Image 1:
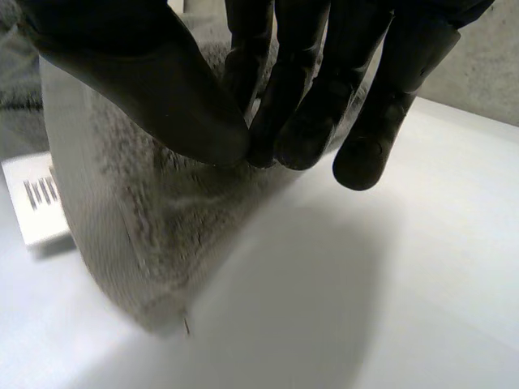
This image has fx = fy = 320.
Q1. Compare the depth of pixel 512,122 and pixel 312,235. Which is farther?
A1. pixel 512,122

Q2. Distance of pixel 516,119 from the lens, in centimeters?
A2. approximately 51.8 centimeters

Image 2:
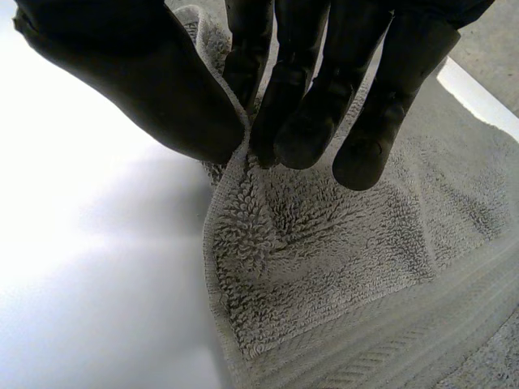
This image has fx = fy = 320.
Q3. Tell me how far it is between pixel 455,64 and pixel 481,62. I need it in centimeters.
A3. approximately 4.2 centimeters

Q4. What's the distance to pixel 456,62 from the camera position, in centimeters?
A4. approximately 60.6 centimeters

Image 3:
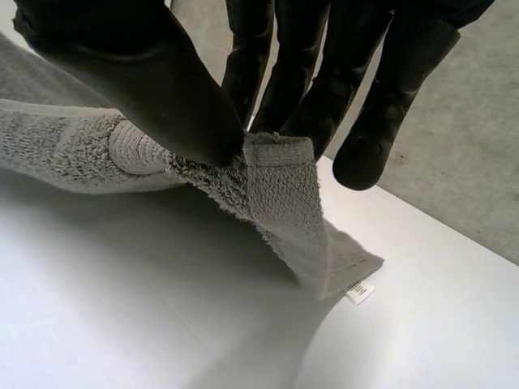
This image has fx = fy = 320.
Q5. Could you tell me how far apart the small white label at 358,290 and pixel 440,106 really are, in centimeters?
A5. approximately 40.2 centimeters

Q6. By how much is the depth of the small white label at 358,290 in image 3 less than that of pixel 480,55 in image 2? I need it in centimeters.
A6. 18.7 centimeters

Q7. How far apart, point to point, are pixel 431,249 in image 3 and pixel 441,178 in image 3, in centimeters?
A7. approximately 16.4 centimeters

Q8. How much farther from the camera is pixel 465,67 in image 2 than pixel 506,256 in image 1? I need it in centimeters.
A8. 36.4 centimeters

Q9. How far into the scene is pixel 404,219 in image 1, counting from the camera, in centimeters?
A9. approximately 24.9 centimeters

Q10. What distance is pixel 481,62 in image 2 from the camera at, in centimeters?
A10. approximately 57.2 centimeters

